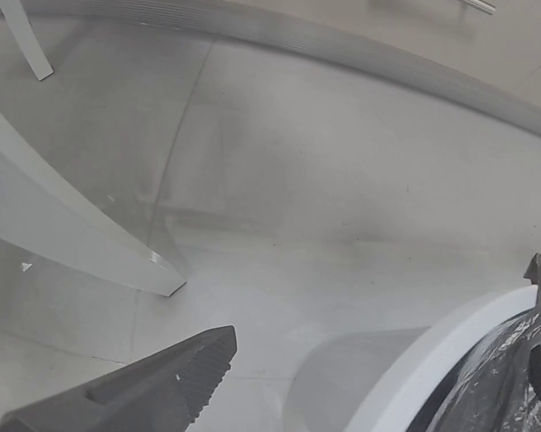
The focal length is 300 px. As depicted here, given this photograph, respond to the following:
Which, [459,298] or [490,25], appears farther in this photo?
[459,298]

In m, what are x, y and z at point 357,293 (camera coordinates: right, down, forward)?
(0.101, 0.095, 0.345)

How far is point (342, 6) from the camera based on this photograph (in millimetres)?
305

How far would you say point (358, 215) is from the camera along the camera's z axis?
0.380m

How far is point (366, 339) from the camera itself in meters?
0.326

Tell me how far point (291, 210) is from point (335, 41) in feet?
0.932

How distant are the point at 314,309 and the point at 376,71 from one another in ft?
1.324

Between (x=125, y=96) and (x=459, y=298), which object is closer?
(x=459, y=298)

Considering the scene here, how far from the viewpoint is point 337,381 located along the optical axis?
0.307 m

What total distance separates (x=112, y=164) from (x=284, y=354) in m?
0.303

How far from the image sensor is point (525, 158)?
0.456 m

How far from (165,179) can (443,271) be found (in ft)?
1.259

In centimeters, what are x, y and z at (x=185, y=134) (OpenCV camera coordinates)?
(-11.4, -10.4, 39.4)

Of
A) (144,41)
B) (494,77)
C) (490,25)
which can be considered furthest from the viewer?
(144,41)

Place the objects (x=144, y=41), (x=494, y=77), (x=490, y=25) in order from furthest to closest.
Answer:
(x=144, y=41), (x=494, y=77), (x=490, y=25)

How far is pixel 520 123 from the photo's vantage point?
0.476 m

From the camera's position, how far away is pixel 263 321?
1.073 feet

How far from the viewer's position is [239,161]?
0.389m

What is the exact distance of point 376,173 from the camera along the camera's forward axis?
15.91 inches

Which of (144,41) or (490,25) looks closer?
(490,25)

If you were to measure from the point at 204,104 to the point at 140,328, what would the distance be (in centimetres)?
29.0

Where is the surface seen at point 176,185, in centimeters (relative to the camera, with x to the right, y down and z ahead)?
(-11.5, -3.5, 37.0)

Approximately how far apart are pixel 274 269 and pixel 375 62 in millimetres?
376
